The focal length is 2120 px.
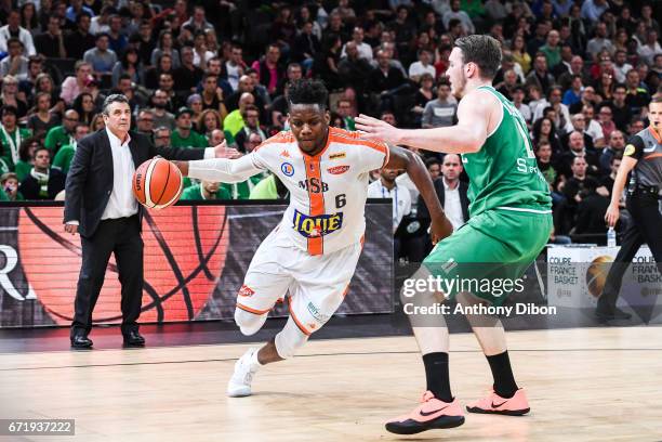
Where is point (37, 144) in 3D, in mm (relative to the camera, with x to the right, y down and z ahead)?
(-3625, -941, 26156)

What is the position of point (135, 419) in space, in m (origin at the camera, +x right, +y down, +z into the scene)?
(-1.08, 1.10, 11.73)

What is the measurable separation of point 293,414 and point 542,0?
34025mm

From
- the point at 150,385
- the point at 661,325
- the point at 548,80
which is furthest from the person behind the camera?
the point at 548,80

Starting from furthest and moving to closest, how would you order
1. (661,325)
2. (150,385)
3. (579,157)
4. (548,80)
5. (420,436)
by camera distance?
(548,80), (579,157), (661,325), (150,385), (420,436)

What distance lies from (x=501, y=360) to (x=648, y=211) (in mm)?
9791

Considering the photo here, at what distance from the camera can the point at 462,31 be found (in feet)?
133

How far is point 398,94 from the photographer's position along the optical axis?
115ft

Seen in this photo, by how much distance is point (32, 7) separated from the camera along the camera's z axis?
33094mm

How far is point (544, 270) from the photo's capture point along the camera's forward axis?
24797mm

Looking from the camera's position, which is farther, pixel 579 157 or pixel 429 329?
pixel 579 157

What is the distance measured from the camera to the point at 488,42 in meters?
11.7

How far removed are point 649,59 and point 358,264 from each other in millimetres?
22137

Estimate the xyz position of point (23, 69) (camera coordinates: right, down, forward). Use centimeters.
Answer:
(-447, -219, 3078)

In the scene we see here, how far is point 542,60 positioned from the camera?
3884cm

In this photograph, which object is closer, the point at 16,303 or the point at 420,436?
the point at 420,436

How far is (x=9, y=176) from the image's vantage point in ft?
79.4

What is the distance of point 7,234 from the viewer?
68.9ft

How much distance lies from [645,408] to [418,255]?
1240 cm

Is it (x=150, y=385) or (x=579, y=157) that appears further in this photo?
(x=579, y=157)

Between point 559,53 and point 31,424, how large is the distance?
31315mm

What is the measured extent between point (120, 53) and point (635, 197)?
1347cm

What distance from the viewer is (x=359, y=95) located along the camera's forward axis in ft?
114
